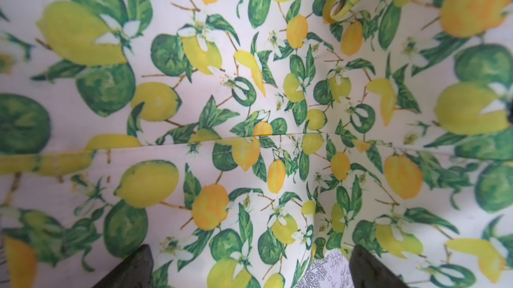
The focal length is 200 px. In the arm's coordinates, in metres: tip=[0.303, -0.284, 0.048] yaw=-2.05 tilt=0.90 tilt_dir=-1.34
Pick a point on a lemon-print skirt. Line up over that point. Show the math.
Lemon-print skirt: pixel (247, 114)
Going straight down, the gripper lands at: (220, 235)
Error right in the image ~ 0.020 m
Error up in the image ~ 0.067 m
Image right, in the arm's axes = (cos(yaw), sin(yaw)) = (cos(-2.05), sin(-2.05)) = (-0.461, -0.887)
Image up, in the arm's axes = (-sin(yaw), cos(yaw)) = (0.887, -0.461)
Move = error right * image right + error up * image up = 0.020 * (-0.461, -0.887) + 0.067 * (0.887, -0.461) = (0.050, -0.049) m
Target = tip + move = (0.303, -0.284) + (0.050, -0.049) = (0.353, -0.333) m
Distance to move = sqrt(0.050**2 + (-0.049)**2) = 0.070 m
Lined up before moving (within 0.02 m)? 0.070 >= 0.02, so no
